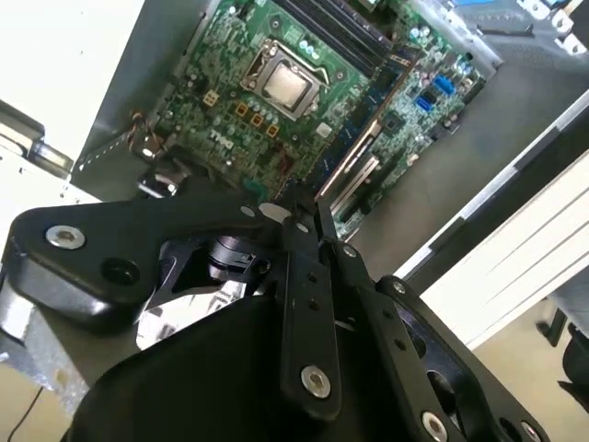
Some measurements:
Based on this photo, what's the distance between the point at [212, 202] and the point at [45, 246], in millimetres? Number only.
46
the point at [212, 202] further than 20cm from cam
no
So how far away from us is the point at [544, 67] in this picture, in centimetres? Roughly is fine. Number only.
28
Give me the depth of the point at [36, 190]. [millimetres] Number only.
240
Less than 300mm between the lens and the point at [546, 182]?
yes
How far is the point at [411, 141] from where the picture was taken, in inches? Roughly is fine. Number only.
15
